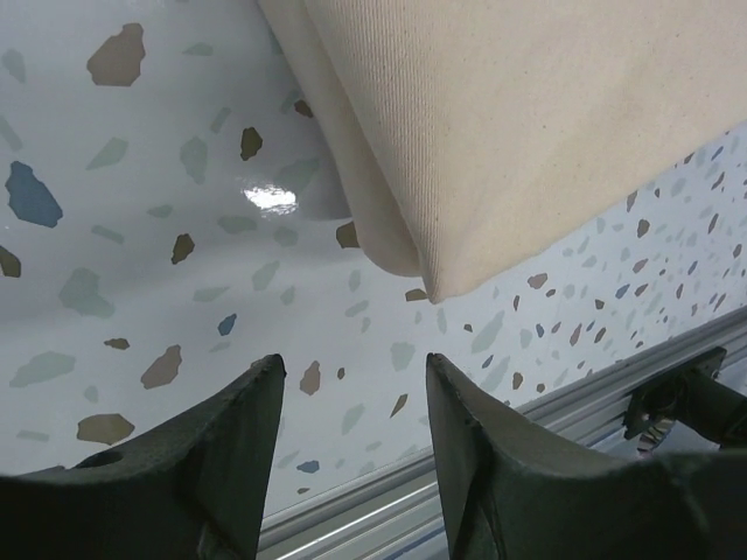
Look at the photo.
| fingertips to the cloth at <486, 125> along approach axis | 3.5 cm. |
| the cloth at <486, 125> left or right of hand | Right. |
